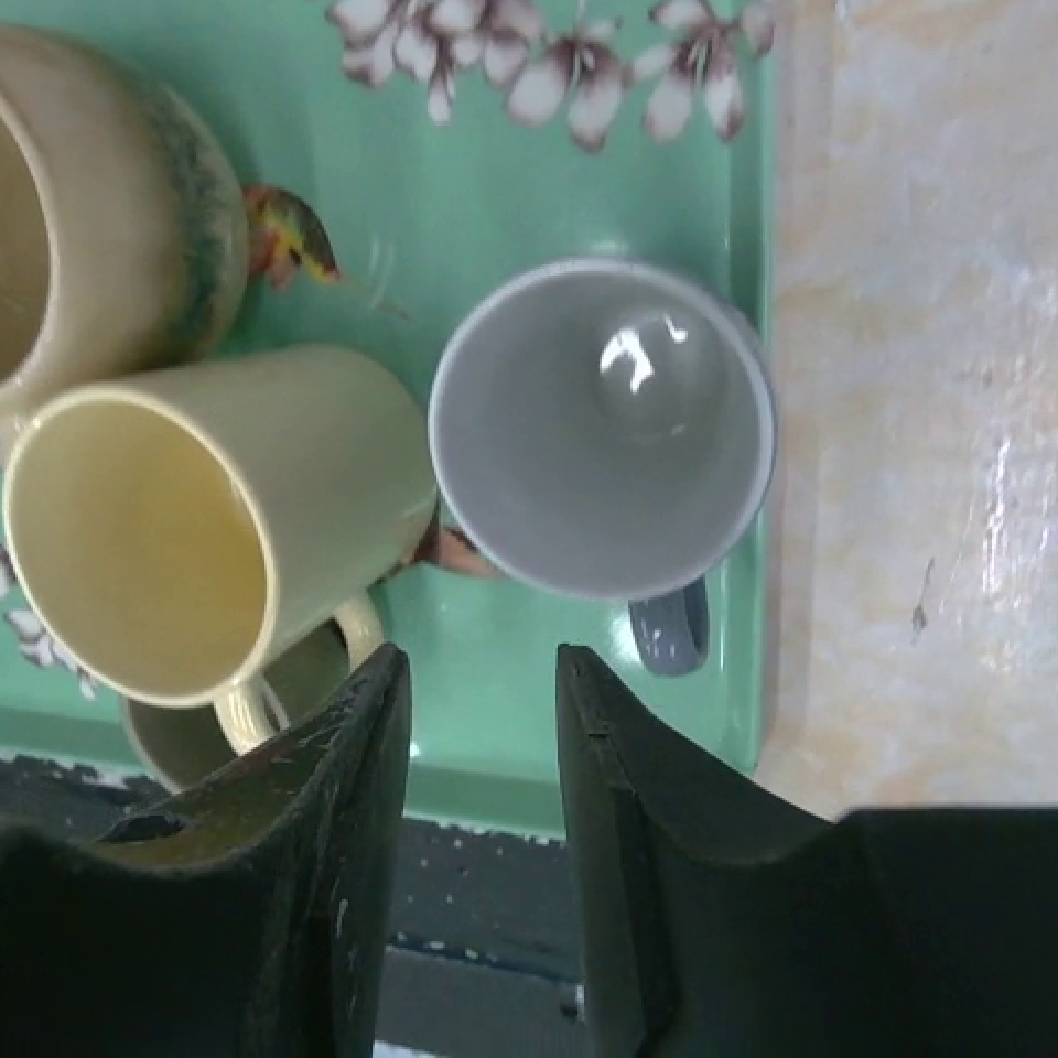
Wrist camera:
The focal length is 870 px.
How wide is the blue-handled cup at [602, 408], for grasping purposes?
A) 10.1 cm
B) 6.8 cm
B
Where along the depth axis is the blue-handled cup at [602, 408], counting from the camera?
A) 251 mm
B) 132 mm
A
